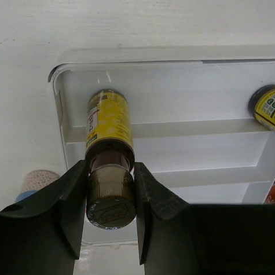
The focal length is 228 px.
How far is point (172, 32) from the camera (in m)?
0.226
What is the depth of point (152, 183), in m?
0.102
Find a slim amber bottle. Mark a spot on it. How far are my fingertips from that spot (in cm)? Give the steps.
Where the fingertips would meet: at (111, 166), depth ~ 14.9 cm
Slim amber bottle: at (109, 124), depth ~ 17.5 cm
Forward = object depth - fingertip depth = 17.5 - 14.9 = 2.6 cm
Right of the fingertips ~ -0.2 cm
Down from the fingertips ~ -2.9 cm
Distance = sqrt(forward**2 + right**2 + down**2) = sqrt(2.6**2 + (-0.2)**2 + (-2.9)**2) = 3.9 cm
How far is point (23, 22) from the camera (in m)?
0.212
